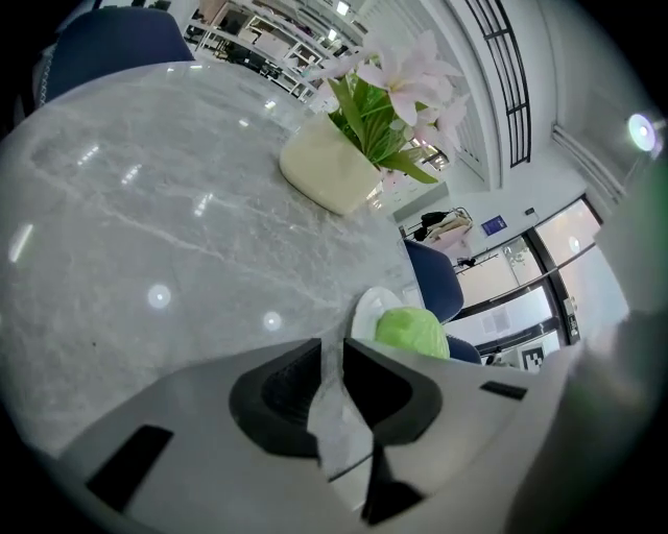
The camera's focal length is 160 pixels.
How far is the spot at pixel (263, 203) from where the picture was taken? Round it.

It's roughly 4 inches from the lens.

Measured from the camera, is the spot at pixel (238, 270) farther than the spot at pixel (342, 240)?

No

Which is further off, the spot at pixel (332, 219) or the spot at pixel (367, 299)?

Looks like the spot at pixel (332, 219).

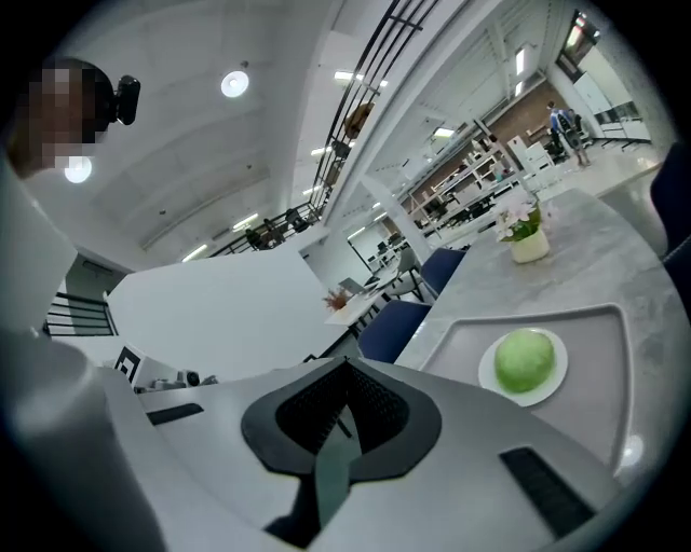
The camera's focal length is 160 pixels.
How far is the spot at pixel (278, 132) from where the picture was taken? Round it.

It's roughly 139 inches from the lens.

Measured from the camera, is the spot at pixel (299, 206) farther than the spot at pixel (337, 175)?

Yes

Which is further off, the spot at pixel (272, 136) or the spot at pixel (354, 162)?

Looks like the spot at pixel (272, 136).

